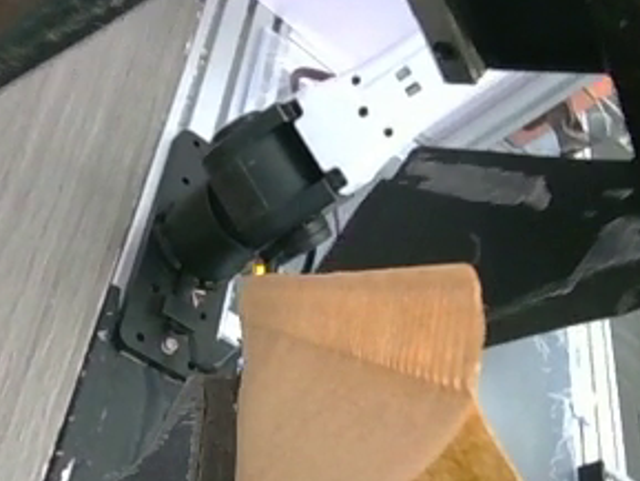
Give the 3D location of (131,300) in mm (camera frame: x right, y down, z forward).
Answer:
(-122, 39, 553)

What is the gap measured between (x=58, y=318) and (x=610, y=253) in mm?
415

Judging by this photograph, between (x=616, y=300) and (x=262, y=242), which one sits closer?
(x=616, y=300)

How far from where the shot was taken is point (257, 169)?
509mm

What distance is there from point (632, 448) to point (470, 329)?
9.188ft

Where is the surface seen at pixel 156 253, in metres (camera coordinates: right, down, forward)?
(-0.111, 0.009, 0.582)

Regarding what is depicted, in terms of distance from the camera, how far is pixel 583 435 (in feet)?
2.874

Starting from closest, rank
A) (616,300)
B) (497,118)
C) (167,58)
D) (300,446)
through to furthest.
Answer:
(300,446) → (616,300) → (167,58) → (497,118)

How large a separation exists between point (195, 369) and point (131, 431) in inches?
2.75

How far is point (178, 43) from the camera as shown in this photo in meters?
0.718

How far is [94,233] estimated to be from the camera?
56.5 cm

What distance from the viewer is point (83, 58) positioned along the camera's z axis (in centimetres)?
63.1

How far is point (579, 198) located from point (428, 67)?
327mm

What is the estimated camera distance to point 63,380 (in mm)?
499

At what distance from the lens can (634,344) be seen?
3.012m

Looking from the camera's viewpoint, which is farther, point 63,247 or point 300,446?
point 63,247

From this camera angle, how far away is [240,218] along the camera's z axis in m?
0.523

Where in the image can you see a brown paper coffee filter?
(346, 391)
